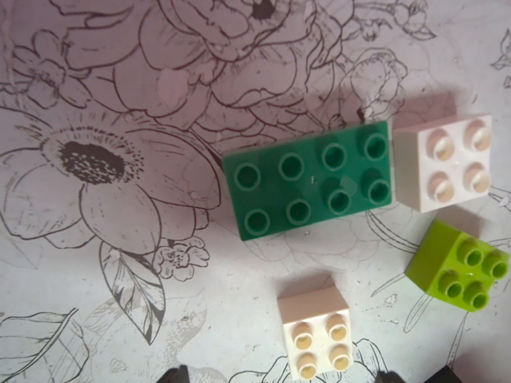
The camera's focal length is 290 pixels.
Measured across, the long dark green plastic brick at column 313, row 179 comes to 1.2 inches.
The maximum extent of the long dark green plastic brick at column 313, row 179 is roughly 2.5 inches.
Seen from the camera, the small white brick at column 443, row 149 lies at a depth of 4.4 inches.
